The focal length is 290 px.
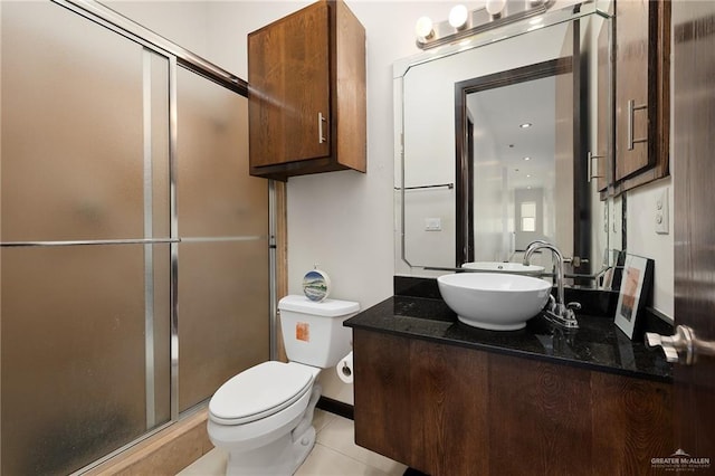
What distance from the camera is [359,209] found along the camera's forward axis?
1.72 meters

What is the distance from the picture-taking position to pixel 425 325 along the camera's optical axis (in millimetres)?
1103

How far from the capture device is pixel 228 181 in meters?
1.78

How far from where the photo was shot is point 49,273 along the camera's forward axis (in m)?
1.12

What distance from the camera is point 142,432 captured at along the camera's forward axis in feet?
4.50

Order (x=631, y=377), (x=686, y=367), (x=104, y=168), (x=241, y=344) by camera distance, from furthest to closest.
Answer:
(x=241, y=344) > (x=104, y=168) > (x=631, y=377) > (x=686, y=367)

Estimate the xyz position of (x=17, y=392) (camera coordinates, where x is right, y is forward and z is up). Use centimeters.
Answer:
(-123, 106, -56)

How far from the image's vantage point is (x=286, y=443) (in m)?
1.37

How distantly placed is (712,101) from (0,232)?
1847 millimetres

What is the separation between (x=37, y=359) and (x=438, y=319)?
1.54m

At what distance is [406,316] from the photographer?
121 cm

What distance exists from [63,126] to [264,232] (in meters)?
1.07

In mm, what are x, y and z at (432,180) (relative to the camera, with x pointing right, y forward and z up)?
(397, 1541, 303)

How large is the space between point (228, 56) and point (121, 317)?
1.97m

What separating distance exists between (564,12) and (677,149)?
3.65 ft

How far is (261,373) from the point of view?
1432 mm

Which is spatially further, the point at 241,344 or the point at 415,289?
the point at 241,344

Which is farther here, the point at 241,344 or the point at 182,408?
the point at 241,344

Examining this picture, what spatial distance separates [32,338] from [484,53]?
87.7 inches

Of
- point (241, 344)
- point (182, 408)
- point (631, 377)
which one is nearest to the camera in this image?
point (631, 377)

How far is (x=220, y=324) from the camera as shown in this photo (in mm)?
1739

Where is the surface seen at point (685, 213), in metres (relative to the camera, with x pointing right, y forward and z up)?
(0.56, 0.50, 0.04)

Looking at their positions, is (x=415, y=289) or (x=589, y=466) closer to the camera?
(x=589, y=466)
